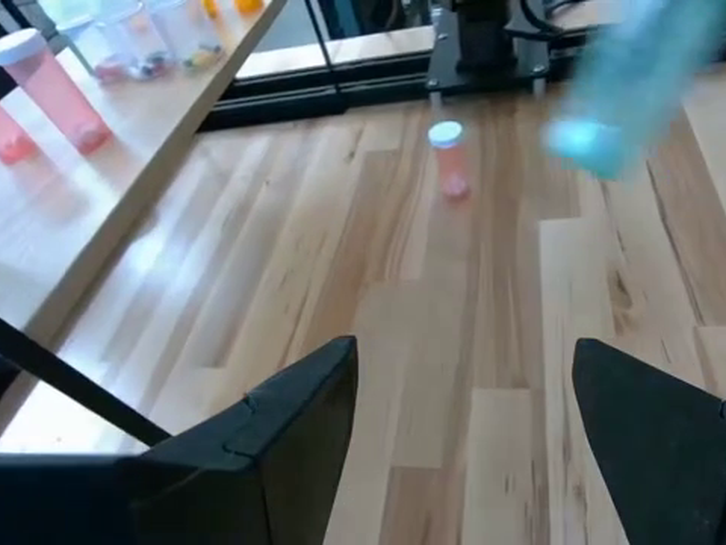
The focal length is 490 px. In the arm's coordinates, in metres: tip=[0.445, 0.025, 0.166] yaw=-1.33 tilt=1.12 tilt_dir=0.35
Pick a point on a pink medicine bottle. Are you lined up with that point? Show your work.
Pink medicine bottle: pixel (446, 130)
Where the gripper would land if lowered vertically: below the image
Error right in the image ≈ -0.022 m
Error up in the image ≈ 0.277 m
Image right, in the arm's axes = (cos(yaw), sin(yaw)) = (cos(-1.33), sin(-1.33)) = (0.238, -0.971)
Image up, in the arm's axes = (-sin(yaw), cos(yaw)) = (0.971, 0.238)
Move = error right × image right + error up × image up = -0.022 × (0.238, -0.971) + 0.277 × (0.971, 0.238) = (0.264, 0.087) m
Goal = tip + move = (0.445, 0.025) + (0.264, 0.087) = (0.709, 0.112) m
Length of the move = √(0.264² + 0.087²) = 0.278 m
Lined up (within 0.02 m)? 0.278 ≥ 0.02, so no
